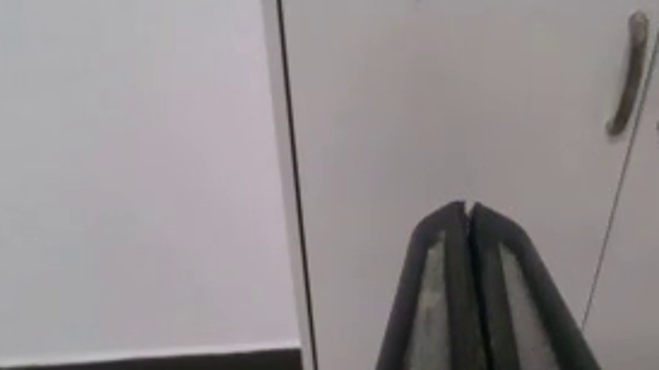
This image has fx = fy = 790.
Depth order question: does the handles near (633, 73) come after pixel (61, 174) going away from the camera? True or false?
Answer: False.
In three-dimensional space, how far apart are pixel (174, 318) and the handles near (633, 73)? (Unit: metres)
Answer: 0.768
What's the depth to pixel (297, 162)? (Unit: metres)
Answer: 0.572
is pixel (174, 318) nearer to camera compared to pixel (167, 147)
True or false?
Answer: False.
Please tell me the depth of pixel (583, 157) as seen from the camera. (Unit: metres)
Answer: 0.600
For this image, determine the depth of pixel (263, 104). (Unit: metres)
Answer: 0.895
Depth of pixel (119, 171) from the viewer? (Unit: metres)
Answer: 0.959
